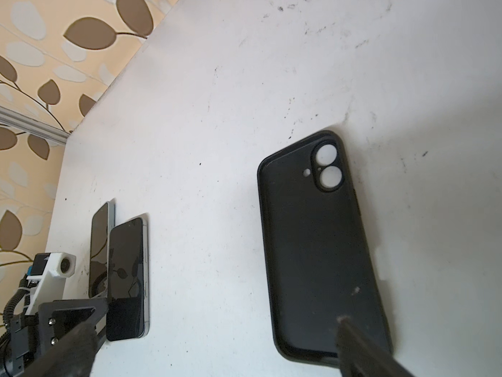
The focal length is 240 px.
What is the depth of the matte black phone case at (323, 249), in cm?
17.2
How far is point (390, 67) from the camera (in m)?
0.174
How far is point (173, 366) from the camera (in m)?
0.255
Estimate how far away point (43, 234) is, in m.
0.776
